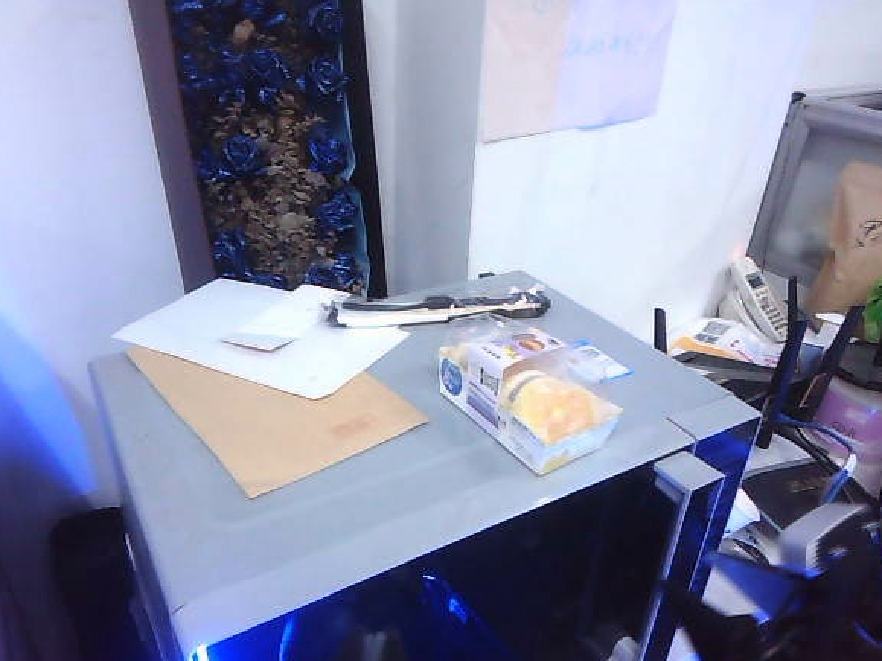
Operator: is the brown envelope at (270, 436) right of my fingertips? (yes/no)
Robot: No
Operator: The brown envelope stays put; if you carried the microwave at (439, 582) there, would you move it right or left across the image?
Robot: left
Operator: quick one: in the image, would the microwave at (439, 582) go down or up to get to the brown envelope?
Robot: up
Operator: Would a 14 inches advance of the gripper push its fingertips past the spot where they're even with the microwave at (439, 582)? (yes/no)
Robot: Yes
